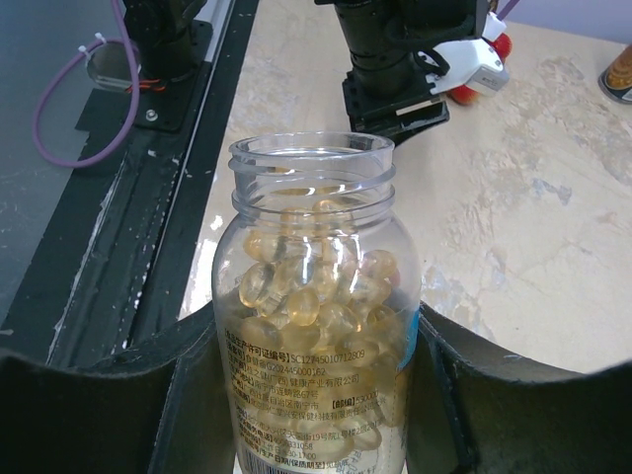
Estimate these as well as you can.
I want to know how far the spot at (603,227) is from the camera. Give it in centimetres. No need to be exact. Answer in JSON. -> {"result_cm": 50}
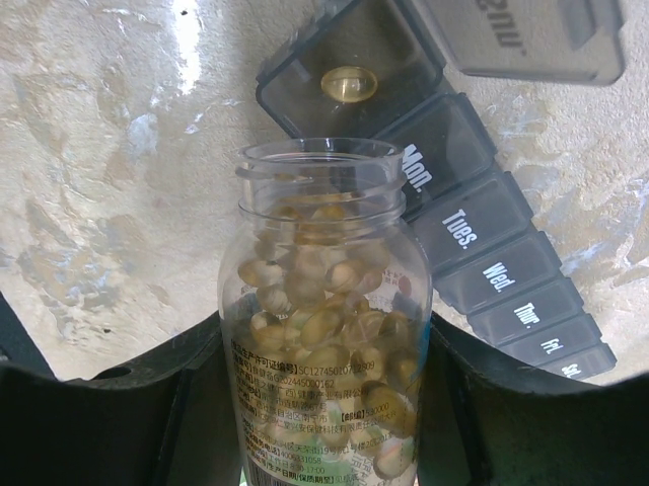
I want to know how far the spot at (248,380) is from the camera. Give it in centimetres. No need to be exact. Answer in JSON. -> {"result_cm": 9}
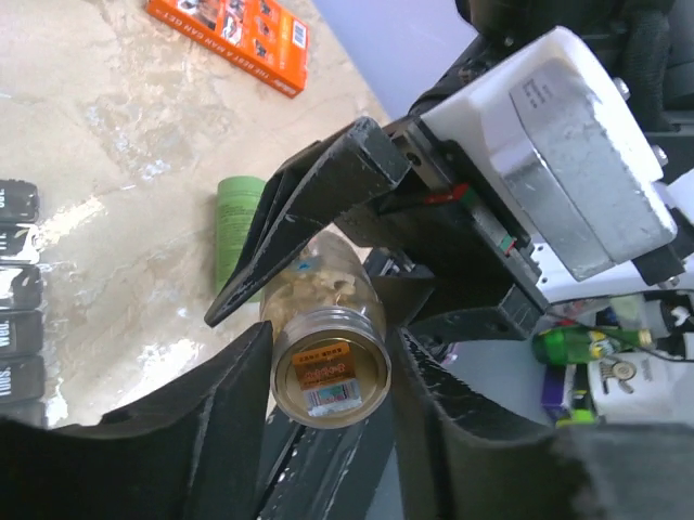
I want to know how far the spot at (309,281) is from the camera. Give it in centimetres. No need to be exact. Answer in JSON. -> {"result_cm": 17}
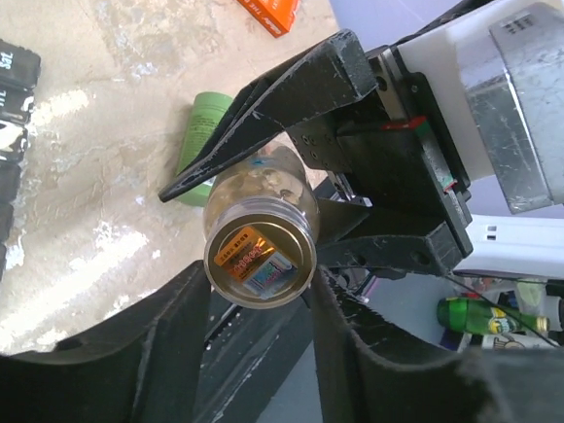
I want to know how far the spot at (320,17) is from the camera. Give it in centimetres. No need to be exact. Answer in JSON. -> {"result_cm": 58}
